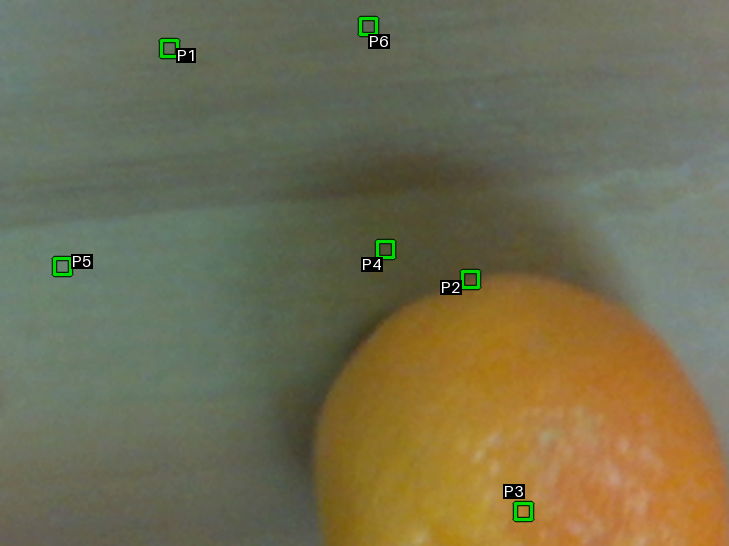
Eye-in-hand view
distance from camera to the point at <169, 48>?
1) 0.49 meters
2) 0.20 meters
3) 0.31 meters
2

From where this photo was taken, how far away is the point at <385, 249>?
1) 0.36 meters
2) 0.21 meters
2

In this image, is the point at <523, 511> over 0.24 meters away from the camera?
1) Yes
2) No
2

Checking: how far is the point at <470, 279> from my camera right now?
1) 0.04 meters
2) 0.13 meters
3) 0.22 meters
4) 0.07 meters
3

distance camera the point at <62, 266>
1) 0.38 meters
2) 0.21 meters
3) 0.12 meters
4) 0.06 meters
2

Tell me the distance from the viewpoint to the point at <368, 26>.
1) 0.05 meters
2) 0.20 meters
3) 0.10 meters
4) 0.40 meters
2

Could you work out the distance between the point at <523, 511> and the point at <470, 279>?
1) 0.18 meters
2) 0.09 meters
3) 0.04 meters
3

